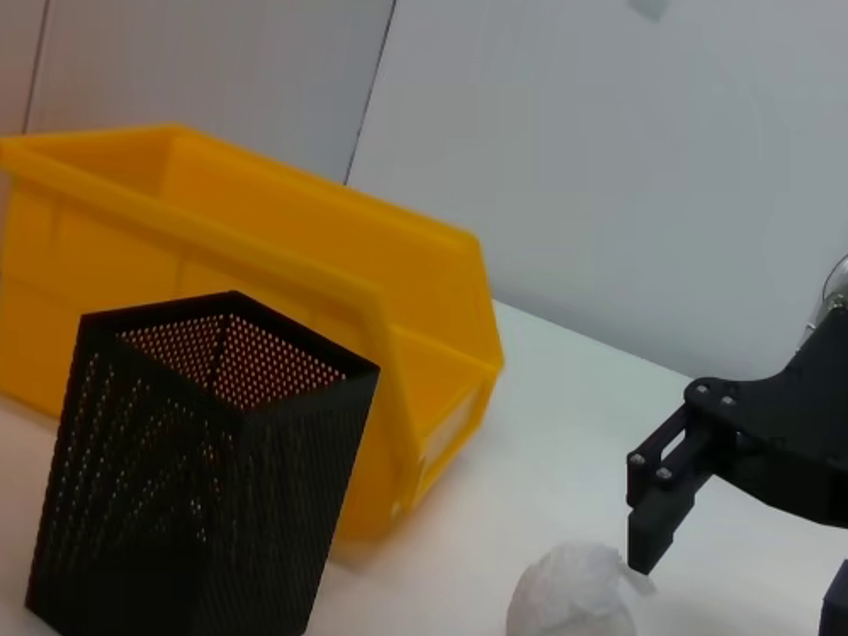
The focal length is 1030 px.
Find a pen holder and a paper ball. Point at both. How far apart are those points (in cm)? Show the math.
Pen holder: pixel (199, 504), depth ~ 30.8 cm
Paper ball: pixel (571, 614), depth ~ 37.1 cm
Gap across the image ~ 12.9 cm
Depth gap = 37.1 - 30.8 = 6.3 cm
Distance = sqrt(gap across the image**2 + depth gap**2) = sqrt(12.9**2 + 6.3**2) = 14.4 cm
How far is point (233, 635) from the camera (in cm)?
34.2
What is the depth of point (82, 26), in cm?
51.4
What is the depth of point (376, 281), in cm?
54.0
